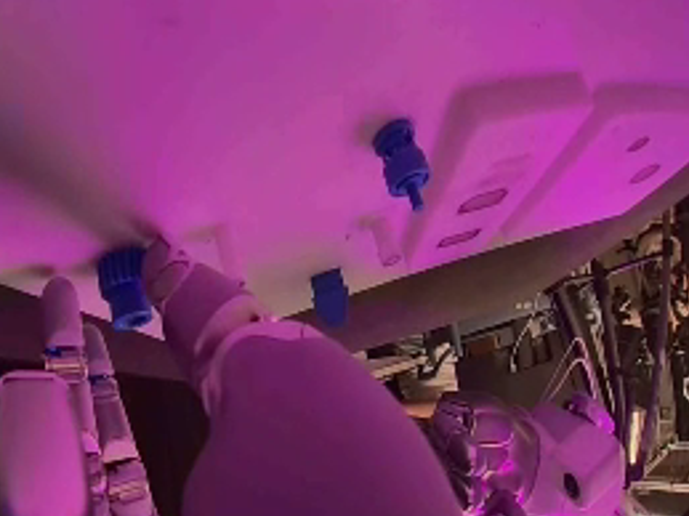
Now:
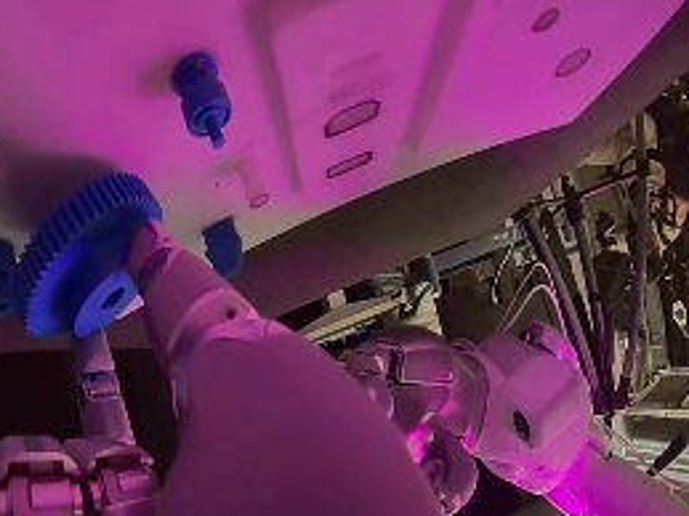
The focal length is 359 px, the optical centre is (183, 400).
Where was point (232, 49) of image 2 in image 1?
[431, 124]
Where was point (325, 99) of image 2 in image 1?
[476, 184]
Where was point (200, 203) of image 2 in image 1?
[327, 253]
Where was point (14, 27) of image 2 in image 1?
[299, 31]
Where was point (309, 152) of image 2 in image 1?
[438, 224]
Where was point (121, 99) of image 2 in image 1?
[330, 140]
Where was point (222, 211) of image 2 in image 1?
[335, 262]
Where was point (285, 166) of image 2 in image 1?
[407, 231]
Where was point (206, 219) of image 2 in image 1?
[319, 267]
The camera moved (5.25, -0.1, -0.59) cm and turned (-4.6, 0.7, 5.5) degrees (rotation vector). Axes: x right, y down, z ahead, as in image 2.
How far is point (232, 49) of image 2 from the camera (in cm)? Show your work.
Match in image 1: (431, 124)
Lens distortion: too large to triangulate
Depth by eye ≈ 8.2 cm
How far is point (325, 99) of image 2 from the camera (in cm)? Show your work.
Match in image 1: (476, 184)
Lens distortion: too large to triangulate
Depth by eye ≈ 9.9 cm
